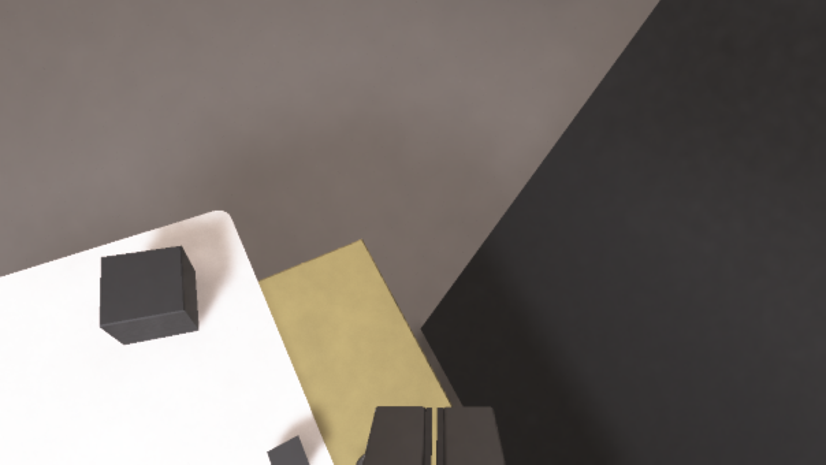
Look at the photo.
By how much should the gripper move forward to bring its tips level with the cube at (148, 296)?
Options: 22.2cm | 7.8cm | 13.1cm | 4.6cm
22.2cm

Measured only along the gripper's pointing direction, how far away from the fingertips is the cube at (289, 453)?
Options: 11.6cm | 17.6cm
17.6cm

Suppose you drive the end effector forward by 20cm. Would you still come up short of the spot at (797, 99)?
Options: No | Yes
Yes

